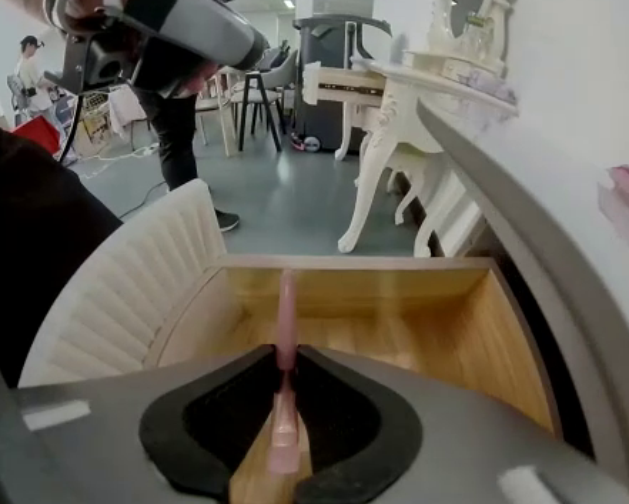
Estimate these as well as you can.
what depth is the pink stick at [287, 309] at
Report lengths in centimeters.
12.1 centimeters

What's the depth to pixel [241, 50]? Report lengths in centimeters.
8.4 centimeters

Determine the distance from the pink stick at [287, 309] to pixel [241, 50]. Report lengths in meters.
0.146 meters

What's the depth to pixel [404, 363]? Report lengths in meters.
0.216 meters

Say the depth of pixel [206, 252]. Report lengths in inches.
6.3 inches

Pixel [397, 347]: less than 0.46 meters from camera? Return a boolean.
True

